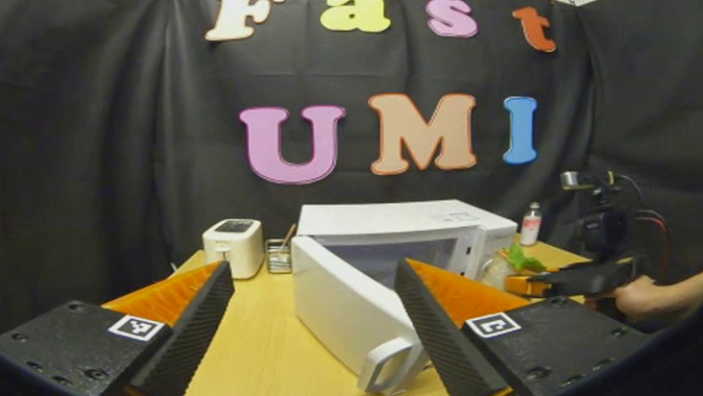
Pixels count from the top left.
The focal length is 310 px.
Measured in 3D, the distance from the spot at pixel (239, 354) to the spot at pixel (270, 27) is 1005 mm.
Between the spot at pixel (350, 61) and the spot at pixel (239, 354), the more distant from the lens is the spot at pixel (350, 61).
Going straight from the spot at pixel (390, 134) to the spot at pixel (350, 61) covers 284 mm.
